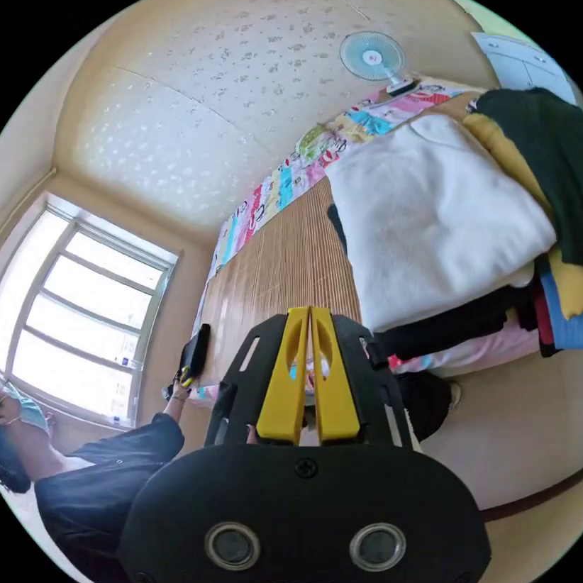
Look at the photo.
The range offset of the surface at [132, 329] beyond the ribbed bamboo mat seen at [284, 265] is 3.3ft.
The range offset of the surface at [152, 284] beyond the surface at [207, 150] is 2.3ft.
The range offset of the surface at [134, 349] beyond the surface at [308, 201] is 2.6ft.
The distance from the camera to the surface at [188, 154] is 5.8ft.
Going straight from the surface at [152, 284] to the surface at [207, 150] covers 6.1ft.
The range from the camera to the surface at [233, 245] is 6.0ft.
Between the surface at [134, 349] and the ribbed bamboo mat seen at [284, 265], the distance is 7.3ft.
